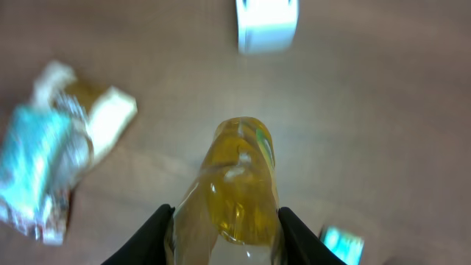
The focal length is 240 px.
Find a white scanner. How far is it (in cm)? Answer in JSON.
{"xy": [268, 27], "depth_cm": 34.7}
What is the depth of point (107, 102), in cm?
33.9
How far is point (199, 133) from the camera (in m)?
0.37
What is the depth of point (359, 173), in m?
0.36
